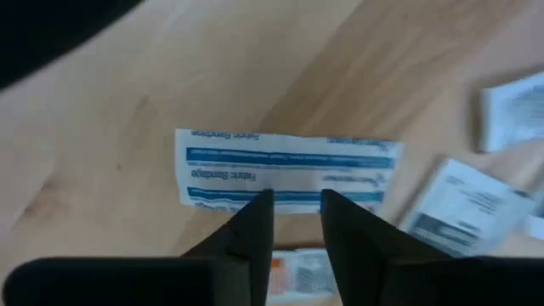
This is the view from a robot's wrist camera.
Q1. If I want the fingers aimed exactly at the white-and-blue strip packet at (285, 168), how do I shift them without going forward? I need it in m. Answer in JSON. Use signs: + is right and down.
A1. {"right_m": -0.005, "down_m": -0.010}

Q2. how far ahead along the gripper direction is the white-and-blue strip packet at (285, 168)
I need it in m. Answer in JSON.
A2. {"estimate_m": 0.011}

